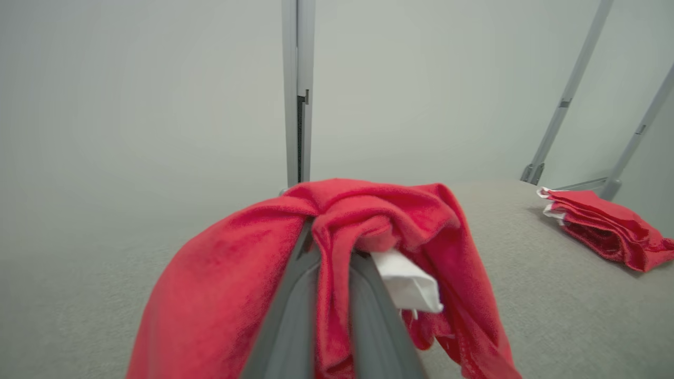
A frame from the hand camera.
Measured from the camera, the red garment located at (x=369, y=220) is 8.9 cm away.
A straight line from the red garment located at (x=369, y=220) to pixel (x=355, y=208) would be 0.6 cm long.
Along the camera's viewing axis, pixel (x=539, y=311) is 26.7 cm out.
